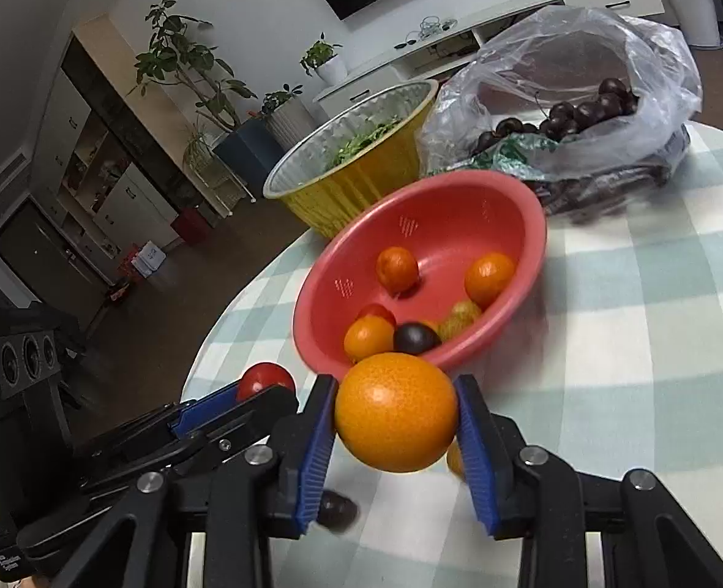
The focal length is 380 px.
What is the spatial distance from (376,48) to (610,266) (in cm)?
229.9

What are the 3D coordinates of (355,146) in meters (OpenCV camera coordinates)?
(-0.011, -0.197, 0.475)

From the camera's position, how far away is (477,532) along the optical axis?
0.16 meters

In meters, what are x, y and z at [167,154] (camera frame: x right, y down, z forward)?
(-1.615, -1.124, 2.639)

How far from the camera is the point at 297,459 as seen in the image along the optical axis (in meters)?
0.08

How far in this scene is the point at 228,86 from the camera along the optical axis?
2.27 metres

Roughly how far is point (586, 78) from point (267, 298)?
44.7cm

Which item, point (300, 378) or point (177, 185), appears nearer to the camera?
point (300, 378)

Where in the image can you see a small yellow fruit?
(455,457)

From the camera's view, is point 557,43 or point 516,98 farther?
point 516,98

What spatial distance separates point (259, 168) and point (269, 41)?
2.989ft

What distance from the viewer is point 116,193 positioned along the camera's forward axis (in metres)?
3.33

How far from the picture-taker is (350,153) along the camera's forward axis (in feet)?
1.54

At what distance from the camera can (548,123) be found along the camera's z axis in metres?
0.30

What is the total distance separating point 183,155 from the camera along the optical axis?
2.72 meters

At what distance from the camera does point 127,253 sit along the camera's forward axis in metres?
4.07

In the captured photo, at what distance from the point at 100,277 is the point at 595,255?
18.438ft

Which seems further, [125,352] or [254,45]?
[125,352]
